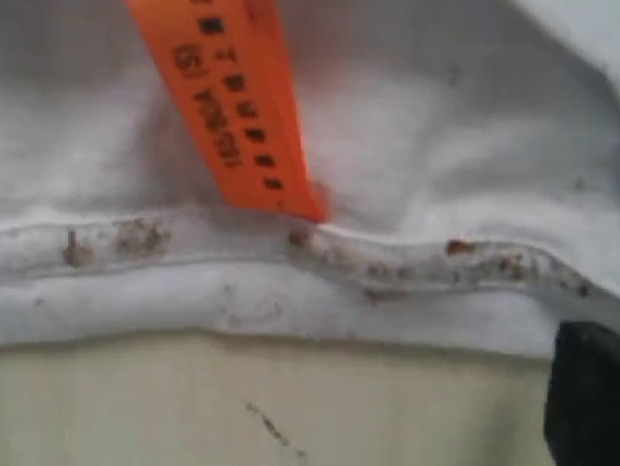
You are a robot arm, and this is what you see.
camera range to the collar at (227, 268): 127 mm
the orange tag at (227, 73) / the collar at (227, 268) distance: 40 mm
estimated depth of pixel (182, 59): 96 mm
